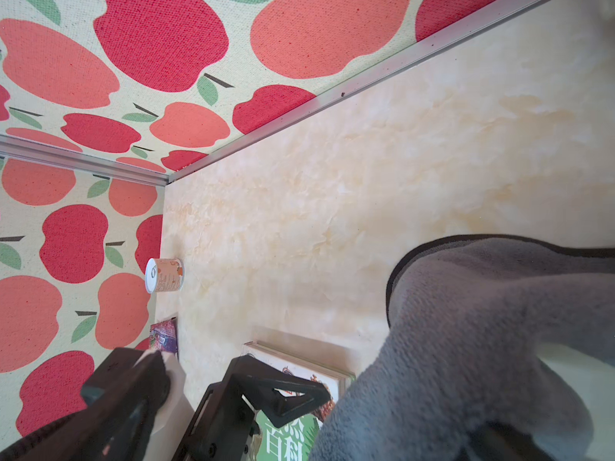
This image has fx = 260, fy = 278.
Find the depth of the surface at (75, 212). 59.5 centimetres.
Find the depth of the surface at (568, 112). 21.8 centimetres.
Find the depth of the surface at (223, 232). 49.9 centimetres.
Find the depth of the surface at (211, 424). 17.2 centimetres.
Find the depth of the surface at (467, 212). 25.2 centimetres.
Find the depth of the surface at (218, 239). 50.9 centimetres.
